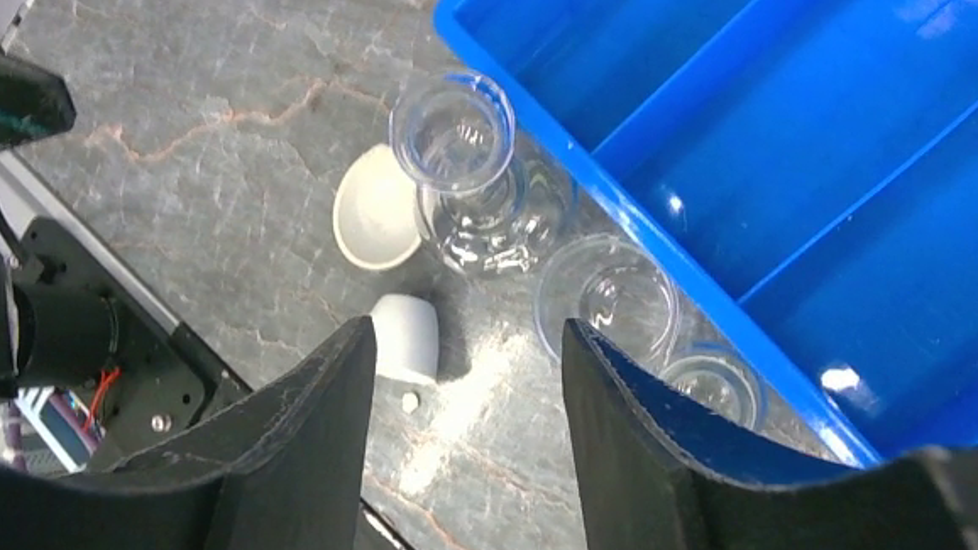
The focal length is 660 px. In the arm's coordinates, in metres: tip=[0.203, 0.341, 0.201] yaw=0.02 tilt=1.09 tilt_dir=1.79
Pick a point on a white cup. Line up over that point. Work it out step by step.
White cup: at (406, 325)
Spot straight below the gripper: (608, 351)
Gap right in the picture ≈ -0.091 m
Gap up in the picture ≈ 0.013 m
Picture right, in the arm's axes = (cos(yaw), sin(yaw)) = (cos(0.02), sin(0.02)) = (1.000, 0.020)
Picture up, in the arm's axes = (-sin(yaw), cos(yaw)) = (-0.020, 1.000)
Move = gap right × picture right + gap up × picture up = -0.091 × (1.000, 0.020) + 0.013 × (-0.020, 1.000) = (-0.091, 0.011) m
Goal = tip + move = (0.203, 0.341) + (-0.091, 0.011) = (0.112, 0.352) m
Distance to move = √((-0.091)² + 0.011²) = 0.092 m
Already lined up (within 0.02 m)? 0.092 ≥ 0.02, so no
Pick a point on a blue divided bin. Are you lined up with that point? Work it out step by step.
Blue divided bin: at (757, 36)
Spot straight below the gripper: (608, 351)
Gap right in the picture ≈ 0.078 m
Gap up in the picture ≈ 0.133 m
Picture right, in the arm's axes = (cos(yaw), sin(yaw)) = (cos(0.02), sin(0.02)) = (1.000, 0.020)
Picture up, in the arm's axes = (-sin(yaw), cos(yaw)) = (-0.020, 1.000)
Move = gap right × picture right + gap up × picture up = 0.078 × (1.000, 0.020) + 0.133 × (-0.020, 1.000) = (0.075, 0.135) m
Goal = tip + move = (0.203, 0.341) + (0.075, 0.135) = (0.278, 0.476) m
Distance to move = √(0.075² + 0.135²) = 0.154 m
Lined up (within 0.02 m)? 0.154 ≥ 0.02, so no
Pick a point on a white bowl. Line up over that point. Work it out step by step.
White bowl: at (376, 236)
Spot straight below the gripper: (608, 351)
Gap right in the picture ≈ -0.117 m
Gap up in the picture ≈ 0.062 m
Picture right, in the arm's axes = (cos(yaw), sin(yaw)) = (cos(0.02), sin(0.02)) = (1.000, 0.020)
Picture up, in the arm's axes = (-sin(yaw), cos(yaw)) = (-0.020, 1.000)
Move = gap right × picture right + gap up × picture up = -0.117 × (1.000, 0.020) + 0.062 × (-0.020, 1.000) = (-0.118, 0.060) m
Goal = tip + move = (0.203, 0.341) + (-0.118, 0.060) = (0.085, 0.401) m
Distance to move = √((-0.118)² + 0.060²) = 0.132 m
Already lined up (within 0.02 m)? 0.132 ≥ 0.02, so no
